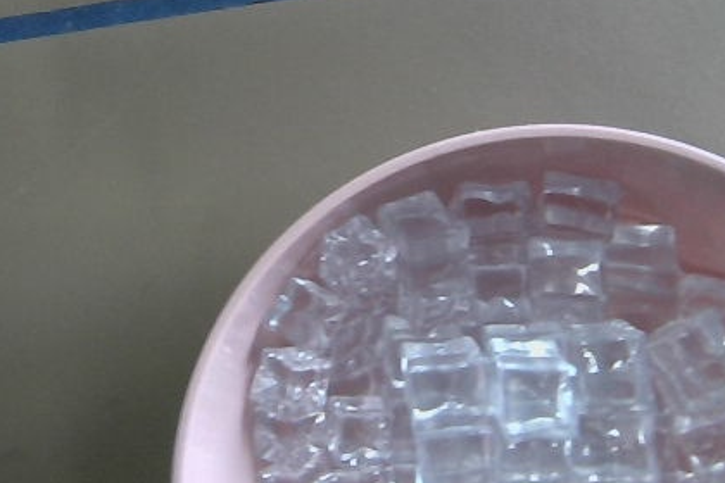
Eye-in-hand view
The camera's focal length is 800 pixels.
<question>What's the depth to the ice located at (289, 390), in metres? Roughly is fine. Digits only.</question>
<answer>0.26</answer>
